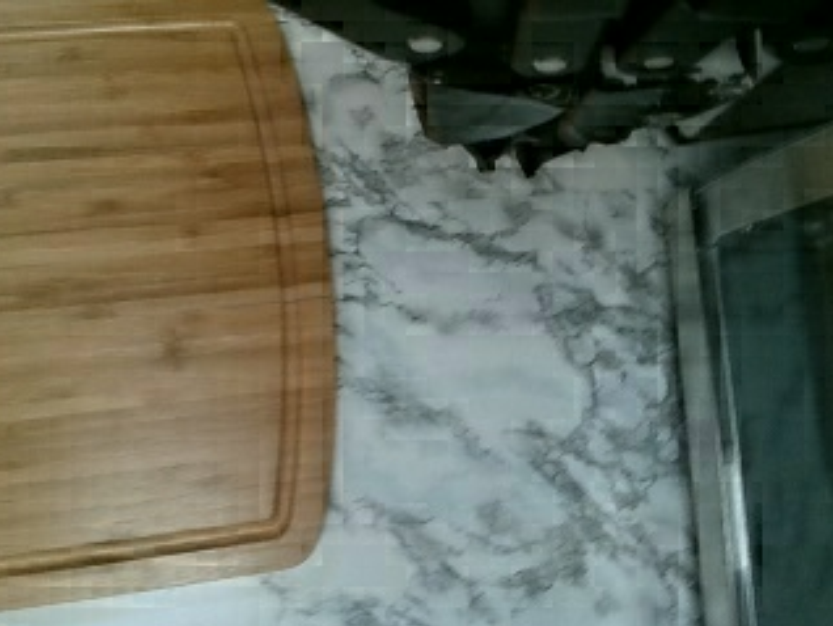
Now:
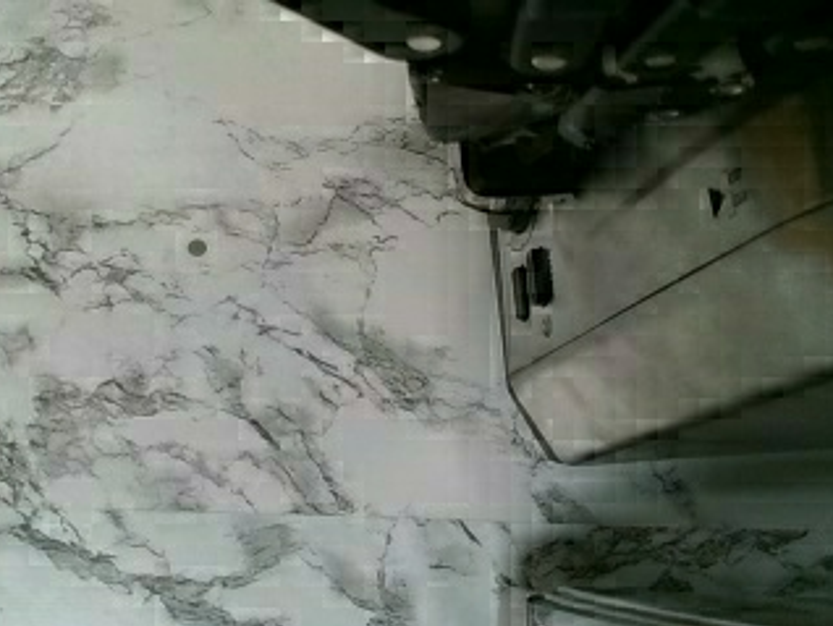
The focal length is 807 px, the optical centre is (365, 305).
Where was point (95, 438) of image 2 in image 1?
[416, 166]
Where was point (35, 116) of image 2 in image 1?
out of view
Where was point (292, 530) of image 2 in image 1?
[532, 205]
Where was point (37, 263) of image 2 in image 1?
[362, 71]
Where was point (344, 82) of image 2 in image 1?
out of view
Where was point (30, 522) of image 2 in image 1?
[392, 213]
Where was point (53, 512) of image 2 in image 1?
[403, 206]
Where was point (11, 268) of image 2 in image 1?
[348, 75]
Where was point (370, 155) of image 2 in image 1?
out of view
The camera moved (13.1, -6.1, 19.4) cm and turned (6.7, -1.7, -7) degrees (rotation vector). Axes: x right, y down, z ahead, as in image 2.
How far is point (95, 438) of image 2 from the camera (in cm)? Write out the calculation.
Match in image 1: (416, 166)
Lens distortion: small
Corrected for the turn = (416, 166) rotated by (-6.7, 1.7, 7) degrees = (450, 270)
Parallax in x = 450 − 95 = 355 px
Pixels from centre = 450 − 365 = 85 px
Depth = (focal length × move right − pixels from centre × move ahead) / parallax = (807 × 13.1 − 85 × 19.4) / 355 = (10571.7 − 1649) / 355 = 8922.7 / 355 = 25.1 cm
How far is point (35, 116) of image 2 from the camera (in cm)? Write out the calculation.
Match in image 1: out of view, so can't triangulate
Estimated depth ≈ 27.8 cm
